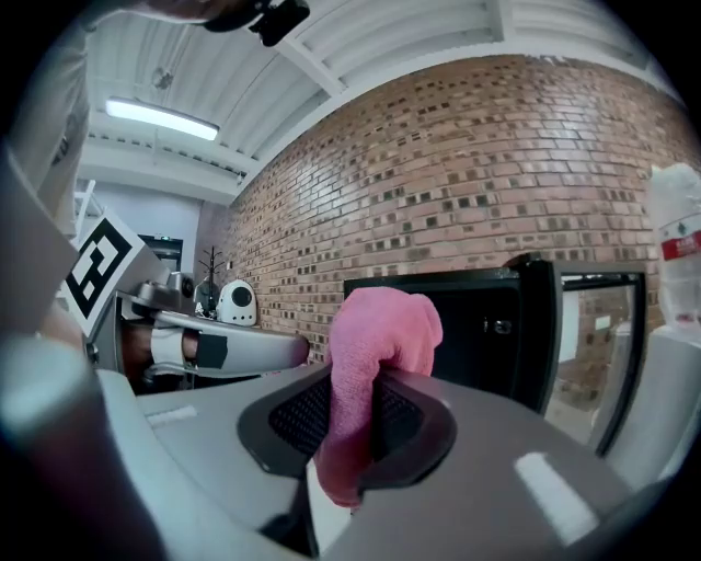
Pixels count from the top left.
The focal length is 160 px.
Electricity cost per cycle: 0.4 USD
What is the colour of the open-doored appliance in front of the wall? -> Black
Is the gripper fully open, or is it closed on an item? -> Closed on an item
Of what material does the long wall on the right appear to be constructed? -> Brick
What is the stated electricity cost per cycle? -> The stated electricity cost per cycle is 0.4 USD.
Of the pink cloth at (381, 328) and the spot at pixel (215, 165), which is a longer way from the camera? -> The spot at pixel (215, 165)
